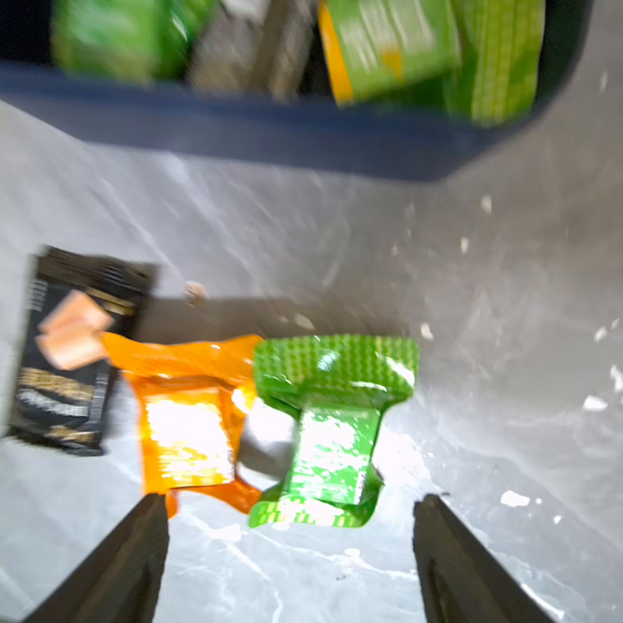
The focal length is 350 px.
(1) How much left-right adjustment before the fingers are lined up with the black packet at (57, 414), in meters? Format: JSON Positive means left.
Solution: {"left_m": 0.101}
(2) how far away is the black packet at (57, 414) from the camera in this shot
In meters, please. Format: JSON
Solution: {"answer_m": 0.154}
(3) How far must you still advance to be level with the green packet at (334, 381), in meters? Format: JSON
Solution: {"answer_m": 0.059}
